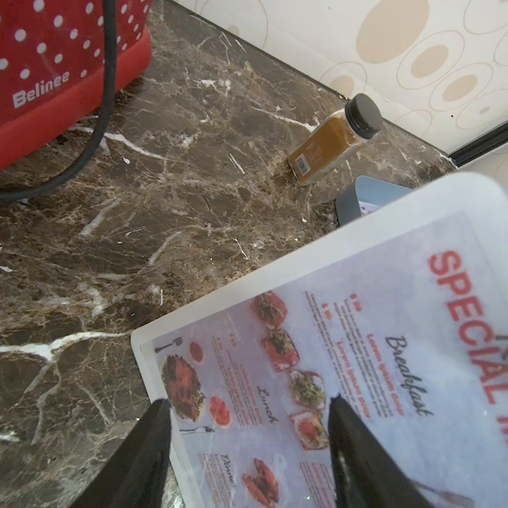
In a re-render with exponential distance fog, which would show stronger contrast, the menu or the small bottle at column 351, row 125? Answer in JSON.
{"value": "the menu"}
Using a camera frame where z increases straight out from the lens, is the z value of the menu smaller than that of the small bottle at column 351, row 125? Answer in JSON.
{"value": "yes"}
